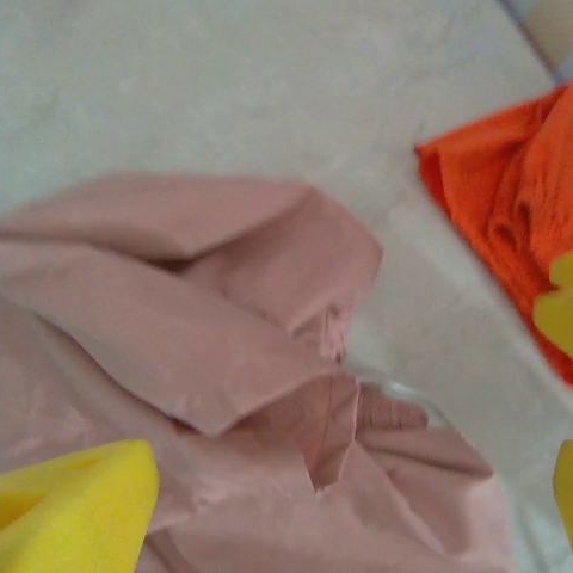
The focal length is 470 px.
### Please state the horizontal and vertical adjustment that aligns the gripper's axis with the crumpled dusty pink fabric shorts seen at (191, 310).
Left by 8.9 centimeters and down by 5.3 centimeters.

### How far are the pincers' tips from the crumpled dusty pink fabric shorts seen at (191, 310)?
Roughly 19.1 centimeters.

